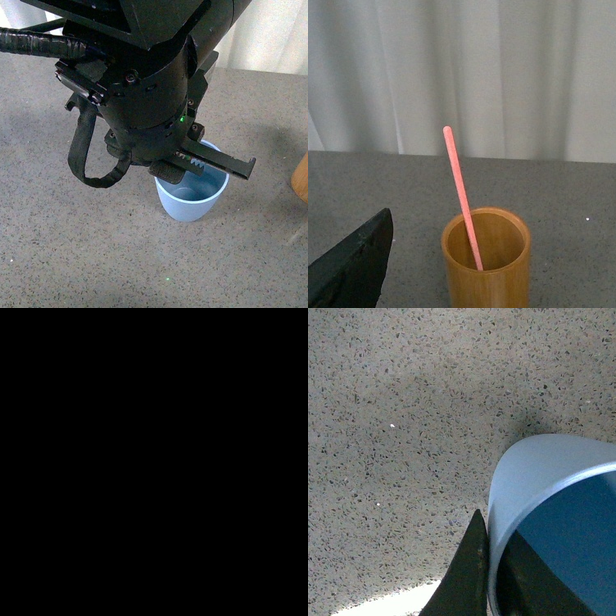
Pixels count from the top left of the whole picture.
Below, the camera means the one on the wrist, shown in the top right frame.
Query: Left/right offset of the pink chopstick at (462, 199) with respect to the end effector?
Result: Maybe 3.8 centimetres left.
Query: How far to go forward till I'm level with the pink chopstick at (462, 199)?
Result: About 16.4 centimetres.
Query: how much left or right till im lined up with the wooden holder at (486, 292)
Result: Estimate: 1.4 centimetres left.
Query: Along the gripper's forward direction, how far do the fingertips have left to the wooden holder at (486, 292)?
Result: Estimated 9.4 centimetres.
